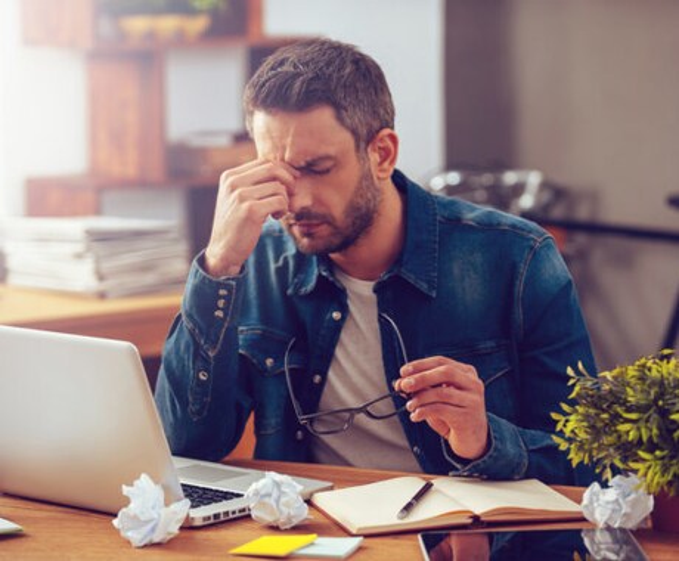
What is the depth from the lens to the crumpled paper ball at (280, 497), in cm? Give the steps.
Opposite edges: (247, 503), (306, 503)
Real size across the view ≈ 5.6 cm
Size in the image = 306 - 247 = 59 px
Focal length ≈ 2140 px
Depth = focal length * real size / size in the image = 2140 * 5.6 / 59 = 203.1 cm
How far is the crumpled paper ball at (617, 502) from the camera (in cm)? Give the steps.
Opposite edges: (580, 502), (654, 502)
Real size across the view ≈ 6.8 cm
Size in the image = 654 - 580 = 74 px
Depth = focal length * real size / size in the image = 2140 * 6.8 / 74 = 196.6 cm
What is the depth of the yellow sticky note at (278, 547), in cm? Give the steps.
Opposite edges: (230, 551), (317, 535)
Real size across the view ≈ 8.1 cm
Size in the image = sqrt((317 - 230)^2 + (551 - 535)^2) = 88 px
Depth = focal length * real size / size in the image = 2140 * 8.1 / 88 = 197.0 cm
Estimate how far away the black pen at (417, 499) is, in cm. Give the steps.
Opposite edges: (431, 481), (398, 519)
Real size across the view ≈ 4.8 cm
Size in the image = sqrt((431 - 398)^2 + (519 - 481)^2) = 50 px
Depth = focal length * real size / size in the image = 2140 * 4.8 / 50 = 205.4 cm
